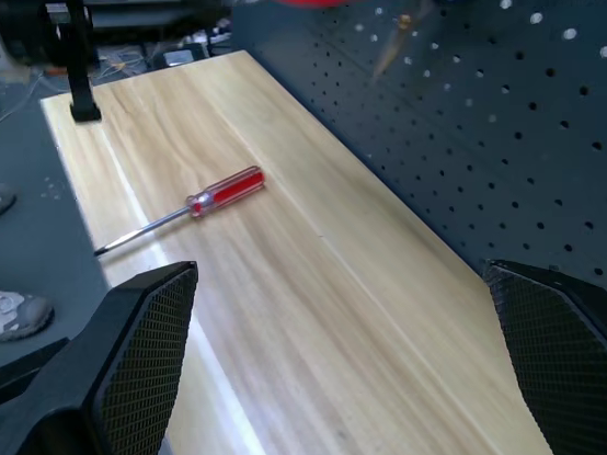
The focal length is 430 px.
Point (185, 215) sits 422 mm from the camera.
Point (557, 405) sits 76 mm from the camera.
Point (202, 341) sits 337 mm from the camera.
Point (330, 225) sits 421 mm from the camera.
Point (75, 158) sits 465 mm from the camera.
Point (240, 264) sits 387 mm from the camera.
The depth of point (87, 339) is 67 mm.
